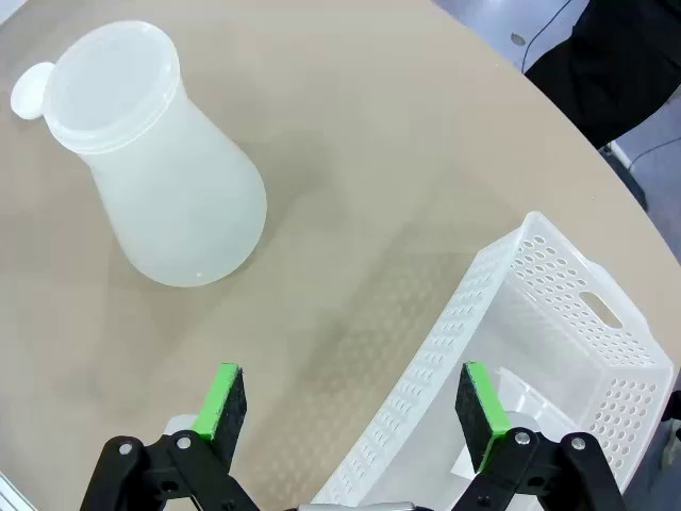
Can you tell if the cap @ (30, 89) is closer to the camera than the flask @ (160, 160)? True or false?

false

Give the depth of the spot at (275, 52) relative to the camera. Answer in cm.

28 centimetres

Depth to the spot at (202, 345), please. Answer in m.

0.25 metres

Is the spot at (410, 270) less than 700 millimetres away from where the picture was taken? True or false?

true

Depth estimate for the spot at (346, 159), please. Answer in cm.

28 centimetres

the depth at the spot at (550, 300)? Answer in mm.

289 millimetres

